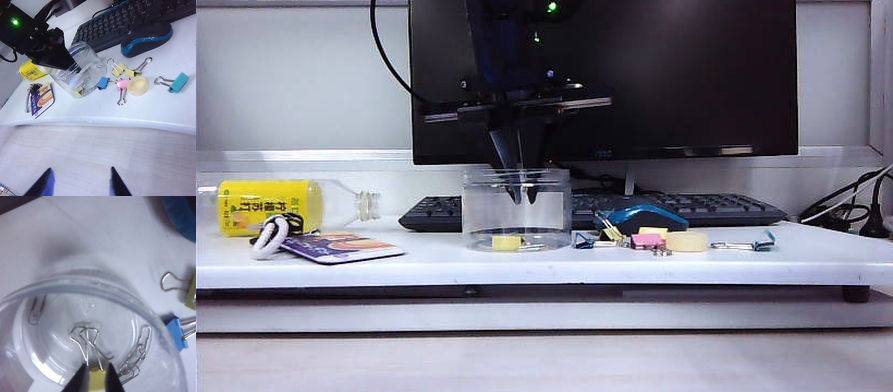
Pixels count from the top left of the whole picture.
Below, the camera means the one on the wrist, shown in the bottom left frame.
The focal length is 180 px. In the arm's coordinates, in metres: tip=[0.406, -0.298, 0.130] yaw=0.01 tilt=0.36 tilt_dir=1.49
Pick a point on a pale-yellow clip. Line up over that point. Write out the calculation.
Pale-yellow clip: pixel (96, 379)
Where the gripper would land: (102, 337)
Error right in the image ≈ -0.003 m
Error up in the image ≈ -0.028 m
Image right, in the arm's axes = (cos(yaw), sin(yaw)) = (cos(0.01), sin(0.01)) = (1.000, 0.010)
Image up, in the arm's axes = (-sin(yaw), cos(yaw)) = (-0.010, 1.000)
Move = error right · image right + error up · image up = -0.003 · (1.000, 0.010) + (-0.028) · (-0.010, 1.000) = (-0.003, -0.028) m
Target = tip + move = (0.406, -0.298) + (-0.003, -0.028) = (0.403, -0.326) m
Distance to move = √((-0.003)² + (-0.028)²) = 0.028 m
Already lined up (within 0.02 m)? 0.028 ≥ 0.02, so no
